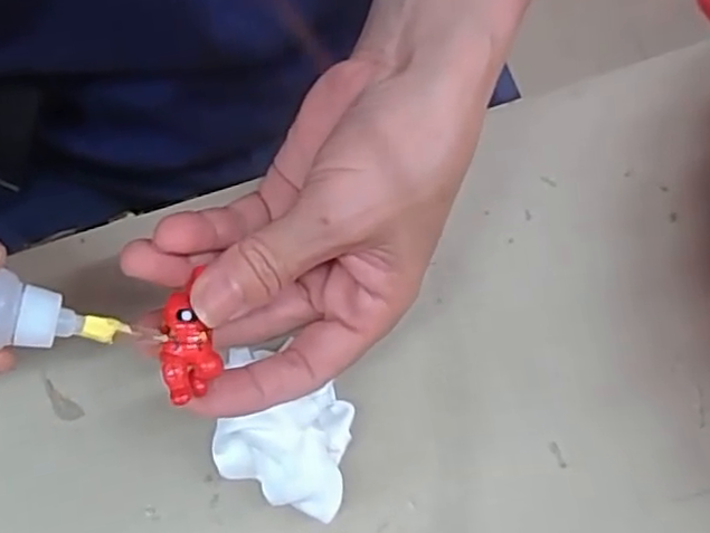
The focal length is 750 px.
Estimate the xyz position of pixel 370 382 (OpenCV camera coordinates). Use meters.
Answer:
(0.005, 0.044, 0.286)

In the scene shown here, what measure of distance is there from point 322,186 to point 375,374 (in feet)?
0.306

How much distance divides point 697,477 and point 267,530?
0.532 feet

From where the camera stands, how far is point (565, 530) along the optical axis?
11.22 inches

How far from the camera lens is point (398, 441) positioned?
11.19 inches

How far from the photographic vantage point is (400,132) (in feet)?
0.741

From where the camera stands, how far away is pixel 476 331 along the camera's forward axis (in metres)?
0.293

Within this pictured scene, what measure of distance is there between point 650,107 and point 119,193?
0.927 ft

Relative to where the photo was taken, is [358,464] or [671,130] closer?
[358,464]

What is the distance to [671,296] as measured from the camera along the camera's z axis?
0.306 m

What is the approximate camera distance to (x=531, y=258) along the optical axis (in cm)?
30.0

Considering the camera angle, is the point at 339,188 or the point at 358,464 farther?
the point at 358,464

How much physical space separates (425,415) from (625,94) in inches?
5.98

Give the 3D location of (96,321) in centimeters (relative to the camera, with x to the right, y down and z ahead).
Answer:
(-7.6, 1.6, 21.3)

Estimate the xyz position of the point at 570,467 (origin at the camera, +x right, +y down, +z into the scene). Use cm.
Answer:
(7.9, 7.5, 28.8)

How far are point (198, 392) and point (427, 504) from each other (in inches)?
4.02

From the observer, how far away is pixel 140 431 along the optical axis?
0.893 ft

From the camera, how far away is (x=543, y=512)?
28.5cm

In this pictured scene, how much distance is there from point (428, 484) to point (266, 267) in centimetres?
11.1

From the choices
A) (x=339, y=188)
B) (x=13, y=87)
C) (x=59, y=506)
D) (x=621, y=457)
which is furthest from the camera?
(x=13, y=87)

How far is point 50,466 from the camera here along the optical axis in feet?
0.873

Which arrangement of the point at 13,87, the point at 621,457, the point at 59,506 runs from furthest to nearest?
the point at 13,87, the point at 621,457, the point at 59,506

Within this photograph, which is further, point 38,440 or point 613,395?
point 613,395
